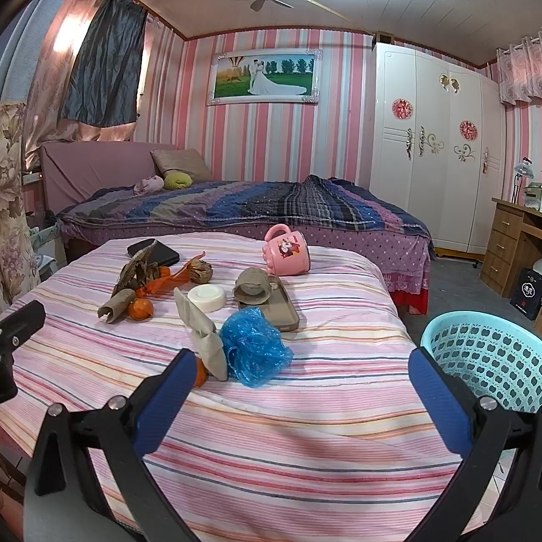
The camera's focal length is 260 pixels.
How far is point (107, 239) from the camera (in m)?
1.066
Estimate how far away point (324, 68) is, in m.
2.256
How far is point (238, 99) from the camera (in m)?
2.443
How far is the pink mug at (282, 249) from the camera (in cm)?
45.6
